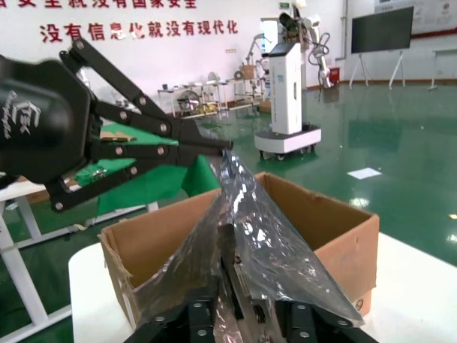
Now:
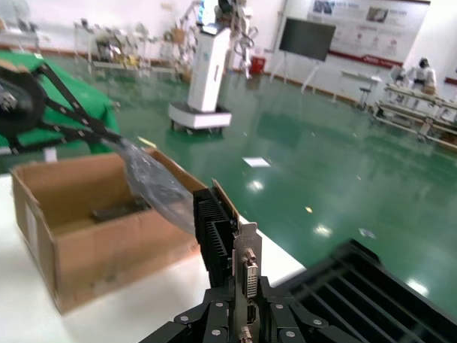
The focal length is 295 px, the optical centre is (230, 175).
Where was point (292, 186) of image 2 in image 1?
[417, 192]
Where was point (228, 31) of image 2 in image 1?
[298, 45]
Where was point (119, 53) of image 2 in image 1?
[198, 103]
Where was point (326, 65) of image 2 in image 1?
[412, 52]
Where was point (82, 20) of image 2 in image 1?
[163, 85]
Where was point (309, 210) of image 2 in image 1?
[454, 216]
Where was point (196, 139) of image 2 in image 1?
[290, 164]
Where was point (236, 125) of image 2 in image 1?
[326, 140]
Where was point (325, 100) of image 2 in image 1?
[421, 89]
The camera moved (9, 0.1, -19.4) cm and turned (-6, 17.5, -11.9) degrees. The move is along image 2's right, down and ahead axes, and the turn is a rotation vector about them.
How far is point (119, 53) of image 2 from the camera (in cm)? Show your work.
Match in image 1: (198, 103)
Lens distortion: small
Corrected for the turn = (198, 103) rotated by (6, -17.5, 11.9) degrees = (120, 46)
Disparity in y = 46 - 53 = -7 px, too small to triangulate
Depth by eye ≈ 508.1 cm
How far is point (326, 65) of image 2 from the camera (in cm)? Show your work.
Match in image 1: (412, 52)
Lens distortion: small
Corrected for the turn = (412, 52) rotated by (6, -17.5, 11.9) degrees = (331, 62)
Disparity in x = 331 - 326 = 5 px, too small to triangulate
Depth by eye ≈ 657.6 cm
